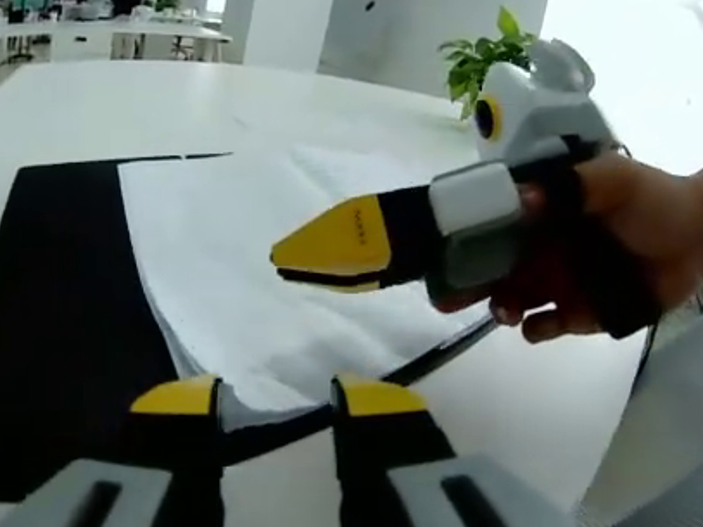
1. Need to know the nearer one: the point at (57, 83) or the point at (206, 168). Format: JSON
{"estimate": "point at (206, 168)"}
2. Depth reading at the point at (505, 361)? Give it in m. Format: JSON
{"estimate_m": 0.250}
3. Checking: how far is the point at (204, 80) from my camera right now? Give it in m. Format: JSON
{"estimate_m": 0.689}
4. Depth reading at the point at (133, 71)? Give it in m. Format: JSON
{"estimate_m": 0.638}
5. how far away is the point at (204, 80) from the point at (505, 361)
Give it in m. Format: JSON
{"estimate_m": 0.785}
